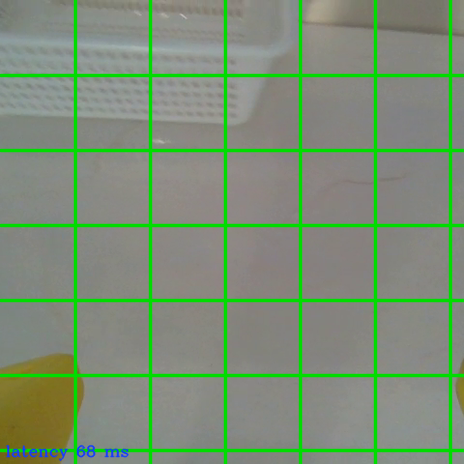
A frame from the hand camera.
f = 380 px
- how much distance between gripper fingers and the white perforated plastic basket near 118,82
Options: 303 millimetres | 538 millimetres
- 303 millimetres
